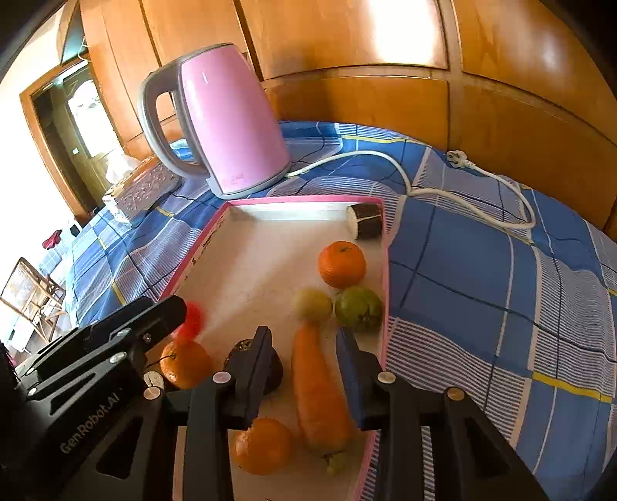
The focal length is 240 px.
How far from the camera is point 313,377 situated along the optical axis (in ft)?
0.427

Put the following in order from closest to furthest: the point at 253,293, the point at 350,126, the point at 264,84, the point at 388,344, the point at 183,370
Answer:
the point at 183,370, the point at 388,344, the point at 253,293, the point at 350,126, the point at 264,84

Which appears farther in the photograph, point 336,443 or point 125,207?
point 125,207

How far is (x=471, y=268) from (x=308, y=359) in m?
0.167

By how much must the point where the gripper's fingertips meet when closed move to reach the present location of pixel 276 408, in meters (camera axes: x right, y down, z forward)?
(-0.019, 0.057, 0.009)

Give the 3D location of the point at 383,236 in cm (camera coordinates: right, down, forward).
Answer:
(6.9, -2.7, 19.4)

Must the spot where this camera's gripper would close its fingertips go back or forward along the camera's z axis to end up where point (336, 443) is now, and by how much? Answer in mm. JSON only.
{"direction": "back", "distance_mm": 30}

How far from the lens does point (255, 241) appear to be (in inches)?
9.99

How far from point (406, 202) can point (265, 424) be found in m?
0.237

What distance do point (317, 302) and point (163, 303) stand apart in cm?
10.3

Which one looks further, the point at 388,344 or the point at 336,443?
the point at 388,344

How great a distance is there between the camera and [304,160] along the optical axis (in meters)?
0.380

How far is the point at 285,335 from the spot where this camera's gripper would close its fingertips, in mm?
50

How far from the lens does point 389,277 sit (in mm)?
195

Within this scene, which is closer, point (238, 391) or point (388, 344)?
point (238, 391)

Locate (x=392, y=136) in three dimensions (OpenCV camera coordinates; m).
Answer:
(0.152, -0.225, 0.337)

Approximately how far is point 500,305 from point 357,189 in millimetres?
201

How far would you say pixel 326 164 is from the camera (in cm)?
34.0

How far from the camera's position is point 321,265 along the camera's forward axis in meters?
0.187

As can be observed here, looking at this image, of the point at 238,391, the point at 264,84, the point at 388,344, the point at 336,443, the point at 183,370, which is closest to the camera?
the point at 238,391

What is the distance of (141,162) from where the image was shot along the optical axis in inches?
16.02

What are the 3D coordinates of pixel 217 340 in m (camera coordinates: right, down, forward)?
(-0.070, 0.060, 0.181)

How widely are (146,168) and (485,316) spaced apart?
0.598 m

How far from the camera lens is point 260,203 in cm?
26.4

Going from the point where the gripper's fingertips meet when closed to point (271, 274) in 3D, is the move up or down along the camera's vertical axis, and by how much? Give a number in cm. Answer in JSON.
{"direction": "up", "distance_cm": 3.1}

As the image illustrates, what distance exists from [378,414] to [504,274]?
19.8 cm

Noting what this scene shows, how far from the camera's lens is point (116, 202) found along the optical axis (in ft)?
1.163
